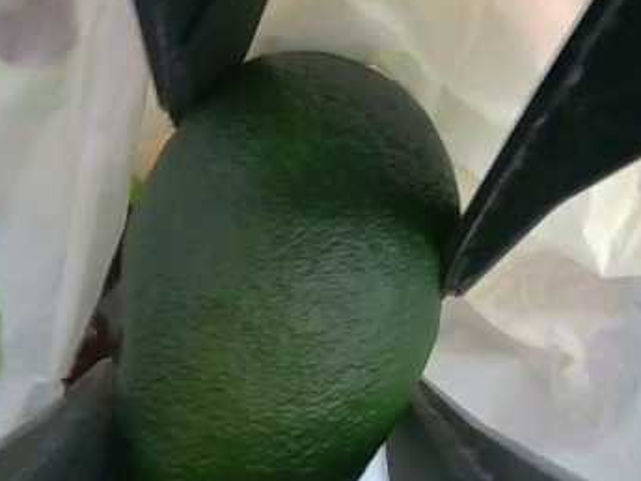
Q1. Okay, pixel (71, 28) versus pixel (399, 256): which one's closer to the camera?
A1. pixel (399, 256)

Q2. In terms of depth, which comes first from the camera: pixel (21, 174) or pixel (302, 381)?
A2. pixel (302, 381)

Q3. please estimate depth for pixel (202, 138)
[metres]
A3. roughly 0.120 m

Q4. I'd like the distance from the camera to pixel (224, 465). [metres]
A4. roughly 0.105 m

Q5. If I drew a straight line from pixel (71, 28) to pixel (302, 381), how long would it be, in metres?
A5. roughly 0.097 m

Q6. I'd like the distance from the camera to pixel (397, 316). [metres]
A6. roughly 0.113 m

